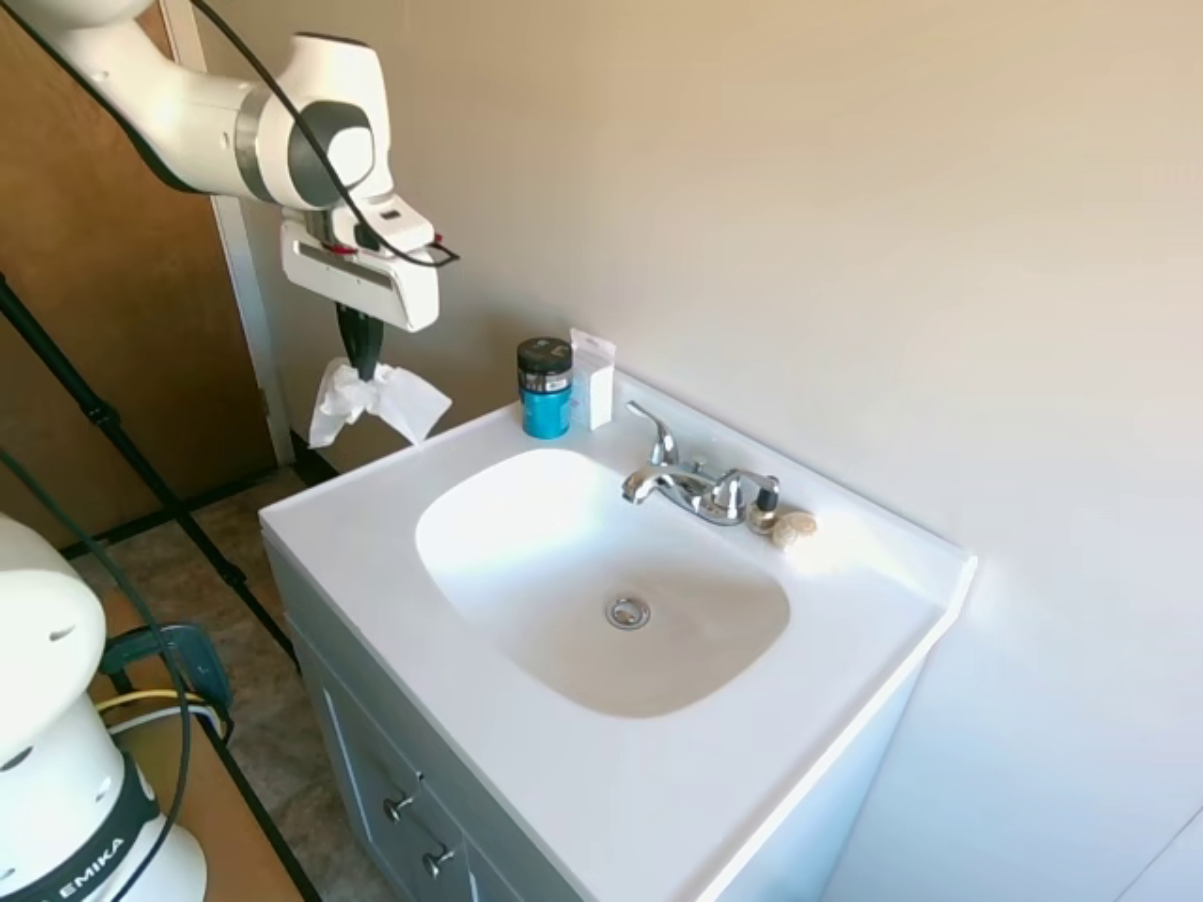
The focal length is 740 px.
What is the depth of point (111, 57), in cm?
51.7
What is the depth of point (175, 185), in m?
0.633
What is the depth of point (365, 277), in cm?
75.4
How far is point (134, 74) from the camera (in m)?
0.544
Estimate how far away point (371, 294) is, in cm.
76.0
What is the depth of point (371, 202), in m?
0.713
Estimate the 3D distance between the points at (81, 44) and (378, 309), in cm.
33.2
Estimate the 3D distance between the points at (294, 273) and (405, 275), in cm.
17.9
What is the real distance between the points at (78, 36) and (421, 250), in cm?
32.5
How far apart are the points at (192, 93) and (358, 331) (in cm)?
27.4
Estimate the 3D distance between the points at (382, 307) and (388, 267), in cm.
5.5
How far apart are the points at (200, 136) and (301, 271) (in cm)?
22.0
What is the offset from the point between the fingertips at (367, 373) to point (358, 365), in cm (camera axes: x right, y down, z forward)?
-0.6, -0.7, -1.6
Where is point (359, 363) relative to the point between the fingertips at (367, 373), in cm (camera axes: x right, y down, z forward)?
-0.2, -0.8, -2.0
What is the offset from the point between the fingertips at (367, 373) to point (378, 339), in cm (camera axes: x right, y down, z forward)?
2.2, -3.5, -2.9
